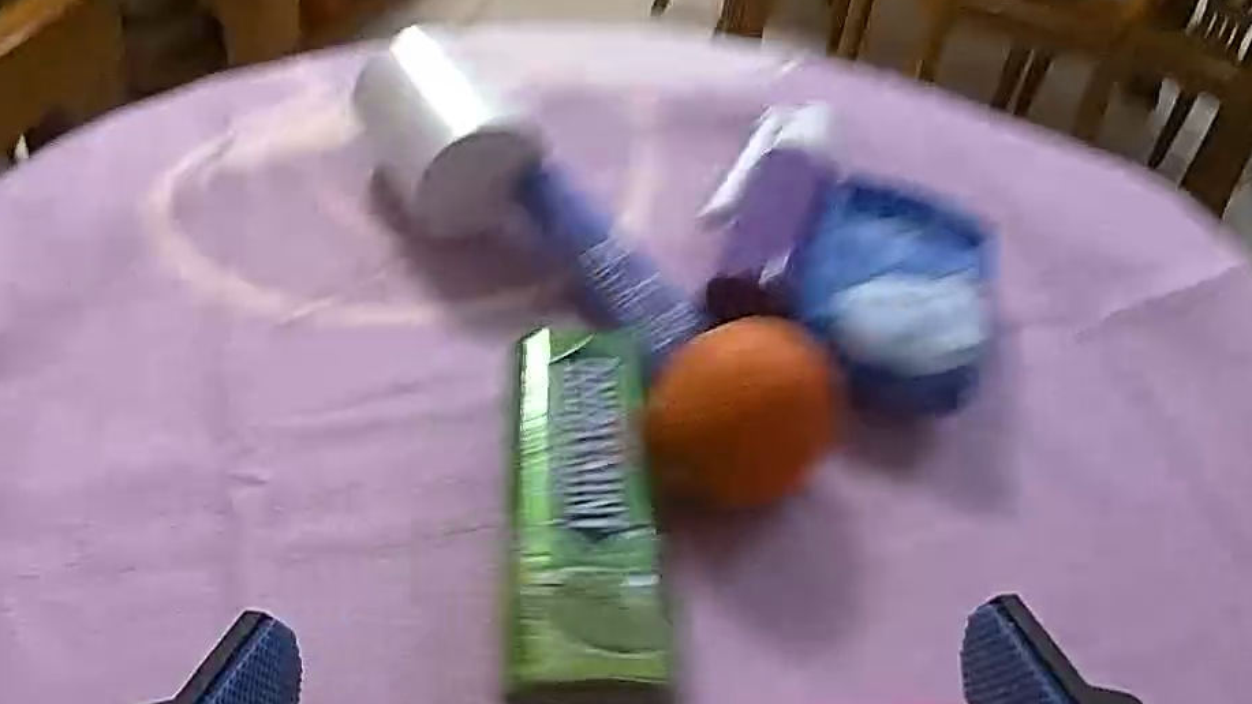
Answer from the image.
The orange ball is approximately 1.5 inches in width.
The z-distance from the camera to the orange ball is 6.3 inches.
